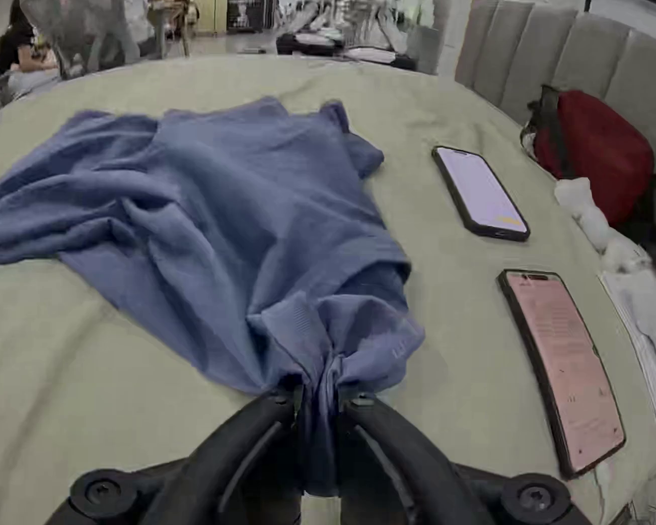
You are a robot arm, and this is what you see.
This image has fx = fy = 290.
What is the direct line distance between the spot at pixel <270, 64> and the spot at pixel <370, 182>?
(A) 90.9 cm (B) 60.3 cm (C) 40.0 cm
B
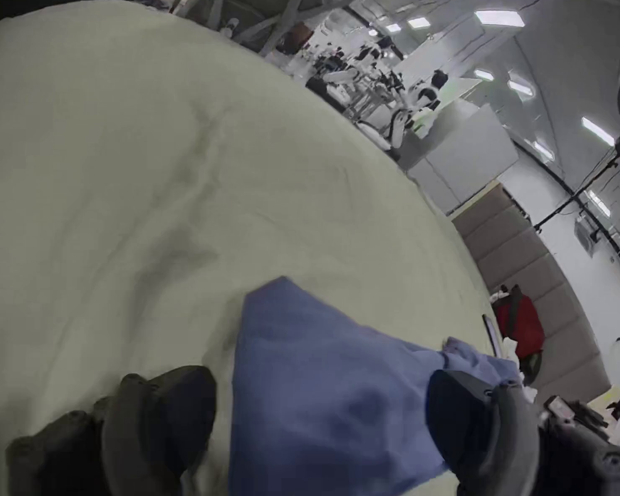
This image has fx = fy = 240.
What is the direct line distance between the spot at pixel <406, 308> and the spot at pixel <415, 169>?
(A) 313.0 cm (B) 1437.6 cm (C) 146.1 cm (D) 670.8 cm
A
